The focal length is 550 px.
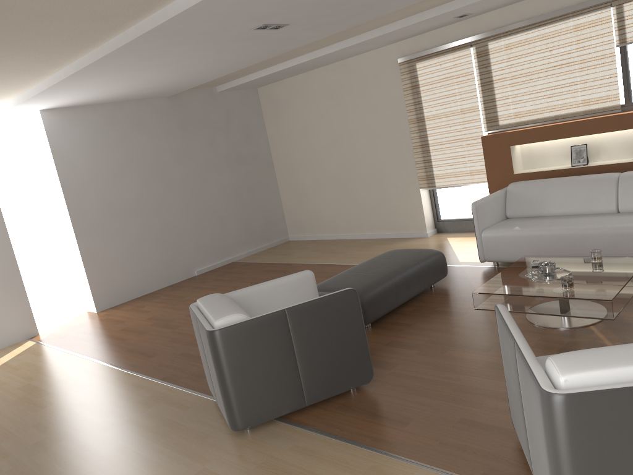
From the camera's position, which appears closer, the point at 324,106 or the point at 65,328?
the point at 65,328

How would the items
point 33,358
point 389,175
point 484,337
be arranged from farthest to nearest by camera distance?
1. point 389,175
2. point 33,358
3. point 484,337

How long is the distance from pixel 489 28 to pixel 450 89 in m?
0.80

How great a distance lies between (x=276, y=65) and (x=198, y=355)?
421 cm

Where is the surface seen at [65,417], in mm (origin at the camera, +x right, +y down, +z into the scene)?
(-1783, 1274, 3890)

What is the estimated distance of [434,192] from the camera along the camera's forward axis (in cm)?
729

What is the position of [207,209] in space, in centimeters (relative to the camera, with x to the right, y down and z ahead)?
(-159, -41, 801)

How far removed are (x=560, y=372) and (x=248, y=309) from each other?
238 centimetres

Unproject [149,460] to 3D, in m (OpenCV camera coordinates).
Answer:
(-0.93, 1.25, 3.07)

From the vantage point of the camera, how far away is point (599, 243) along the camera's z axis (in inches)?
180

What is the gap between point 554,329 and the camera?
3.68 metres

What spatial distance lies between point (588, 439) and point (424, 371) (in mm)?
1813

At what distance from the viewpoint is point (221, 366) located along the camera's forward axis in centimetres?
301

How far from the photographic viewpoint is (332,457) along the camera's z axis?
9.01 feet

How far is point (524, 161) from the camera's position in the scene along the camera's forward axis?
6.29m

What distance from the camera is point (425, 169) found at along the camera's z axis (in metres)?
7.01

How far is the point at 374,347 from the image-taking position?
157 inches

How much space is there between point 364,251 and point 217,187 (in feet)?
8.15

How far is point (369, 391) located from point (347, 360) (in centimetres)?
26

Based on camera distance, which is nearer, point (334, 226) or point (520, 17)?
point (520, 17)

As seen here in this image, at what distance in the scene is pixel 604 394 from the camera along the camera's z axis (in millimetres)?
1642

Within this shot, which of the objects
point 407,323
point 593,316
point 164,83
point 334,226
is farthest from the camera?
point 334,226

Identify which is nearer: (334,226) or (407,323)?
(407,323)
